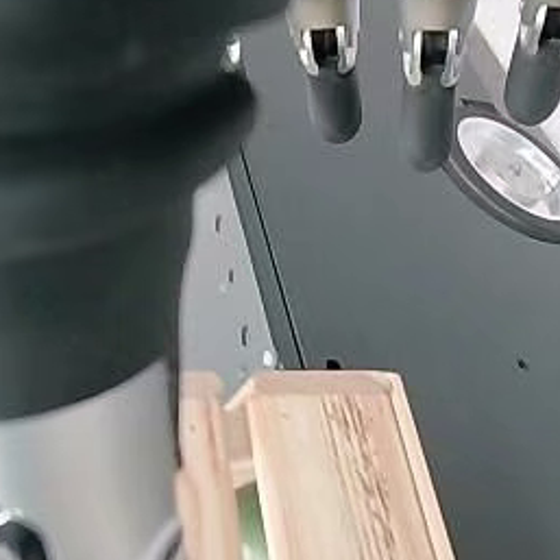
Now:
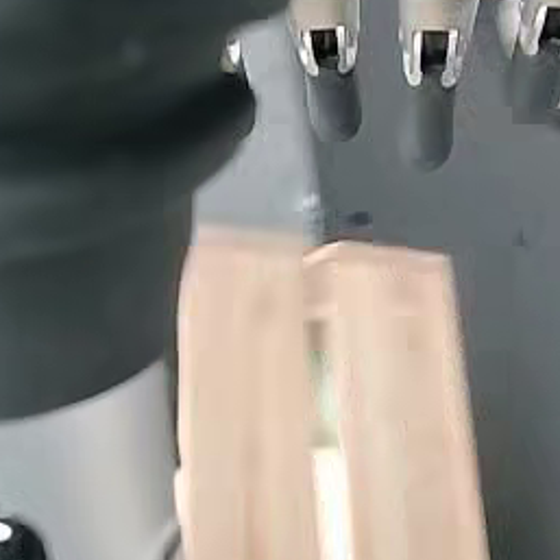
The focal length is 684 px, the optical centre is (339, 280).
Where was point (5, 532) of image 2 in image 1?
on the gripper
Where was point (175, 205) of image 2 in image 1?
on the gripper
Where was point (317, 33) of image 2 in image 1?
on the gripper
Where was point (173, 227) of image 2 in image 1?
on the gripper
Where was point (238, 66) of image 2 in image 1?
on the gripper
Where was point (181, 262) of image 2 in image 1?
on the gripper
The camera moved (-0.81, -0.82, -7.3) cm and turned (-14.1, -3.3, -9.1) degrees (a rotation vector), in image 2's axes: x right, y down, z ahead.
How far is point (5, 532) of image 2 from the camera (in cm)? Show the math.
In image 1: it moves with the camera, so can't triangulate
Estimated depth ≈ 6.8 cm
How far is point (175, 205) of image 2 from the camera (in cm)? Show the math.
In image 1: it moves with the camera, so can't triangulate
Estimated depth ≈ 6.0 cm
